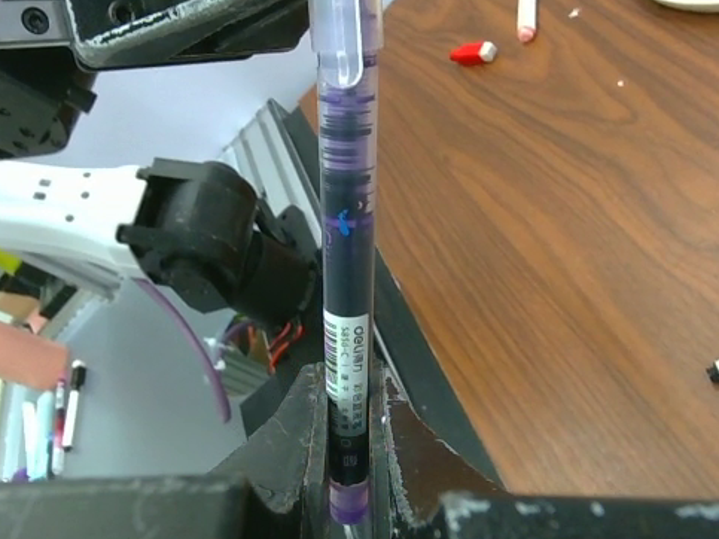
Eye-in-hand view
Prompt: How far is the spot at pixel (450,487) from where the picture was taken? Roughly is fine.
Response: 7 cm

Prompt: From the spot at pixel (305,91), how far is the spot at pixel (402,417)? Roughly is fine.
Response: 62 cm

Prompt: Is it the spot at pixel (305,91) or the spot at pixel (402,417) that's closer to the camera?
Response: The spot at pixel (402,417)

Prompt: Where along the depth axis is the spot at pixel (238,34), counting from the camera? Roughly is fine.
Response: 14 cm

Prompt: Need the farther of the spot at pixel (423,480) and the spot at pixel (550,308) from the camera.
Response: The spot at pixel (550,308)

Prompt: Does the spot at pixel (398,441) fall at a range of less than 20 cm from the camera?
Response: Yes

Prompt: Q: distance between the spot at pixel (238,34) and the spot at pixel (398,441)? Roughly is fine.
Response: 10 cm

